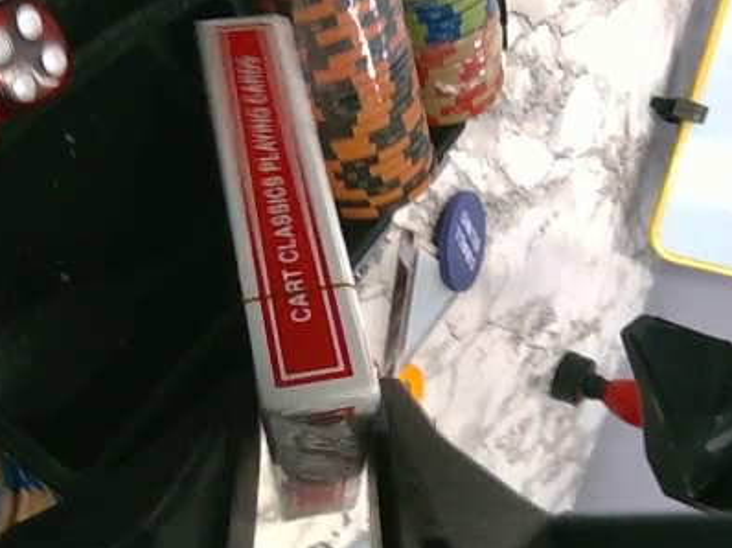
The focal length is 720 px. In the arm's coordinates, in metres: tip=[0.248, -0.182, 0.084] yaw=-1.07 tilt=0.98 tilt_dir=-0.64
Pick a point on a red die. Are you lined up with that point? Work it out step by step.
Red die: pixel (2, 32)
Going straight down, the gripper lands at: (111, 298)
Gap right in the image ≈ -0.026 m
Gap up in the image ≈ 0.070 m
Image right, in the arm's axes = (cos(yaw), sin(yaw)) = (cos(-1.07), sin(-1.07)) = (0.480, -0.877)
Image up, in the arm's axes = (-sin(yaw), cos(yaw)) = (0.877, 0.480)
Move = gap right · image right + gap up · image up = -0.026 · (0.480, -0.877) + 0.070 · (0.877, 0.480) = (0.049, 0.056) m
Target = tip + move = (0.248, -0.182) + (0.049, 0.056) = (0.297, -0.126) m
Distance to move = √(0.049² + 0.056²) = 0.074 m
Lined up (within 0.02 m)? 0.074 ≥ 0.02, so no
